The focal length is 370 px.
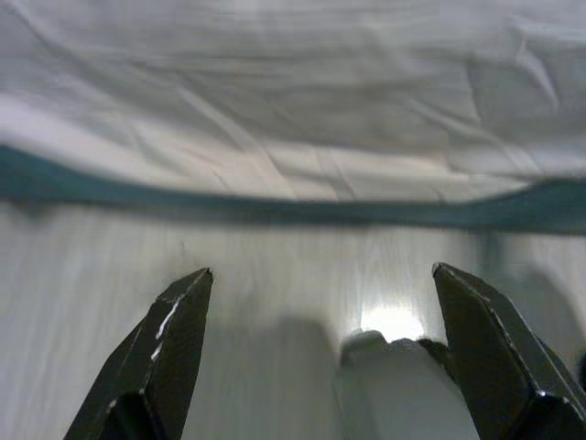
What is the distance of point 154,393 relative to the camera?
0.229 ft

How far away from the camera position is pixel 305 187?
30.4 cm

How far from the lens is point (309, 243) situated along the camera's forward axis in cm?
56.8

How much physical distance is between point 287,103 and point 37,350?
1.713 ft

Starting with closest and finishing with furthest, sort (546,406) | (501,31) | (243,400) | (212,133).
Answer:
1. (546,406)
2. (501,31)
3. (212,133)
4. (243,400)

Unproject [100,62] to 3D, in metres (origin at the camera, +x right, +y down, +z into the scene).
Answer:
(-0.113, -0.091, 0.216)

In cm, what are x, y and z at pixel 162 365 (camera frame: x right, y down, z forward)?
(-2.6, 2.9, 7.4)

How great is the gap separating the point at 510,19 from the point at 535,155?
106mm

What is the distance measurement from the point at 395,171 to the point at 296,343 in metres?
0.320

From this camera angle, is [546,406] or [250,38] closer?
[546,406]

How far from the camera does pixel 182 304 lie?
85 millimetres

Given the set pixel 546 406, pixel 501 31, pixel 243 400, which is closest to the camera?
pixel 546 406

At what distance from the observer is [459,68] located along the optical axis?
0.642 feet

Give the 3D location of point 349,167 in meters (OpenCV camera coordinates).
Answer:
(0.041, -0.039, 0.282)

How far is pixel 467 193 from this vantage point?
0.962ft

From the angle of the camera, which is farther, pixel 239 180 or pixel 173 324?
pixel 239 180

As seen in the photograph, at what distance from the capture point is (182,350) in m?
0.084

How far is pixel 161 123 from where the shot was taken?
0.259 meters

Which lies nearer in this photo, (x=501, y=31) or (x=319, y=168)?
(x=501, y=31)

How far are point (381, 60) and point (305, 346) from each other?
1.335 ft

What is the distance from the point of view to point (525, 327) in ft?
0.253

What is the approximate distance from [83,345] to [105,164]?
34.5 centimetres

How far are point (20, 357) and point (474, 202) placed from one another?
603mm
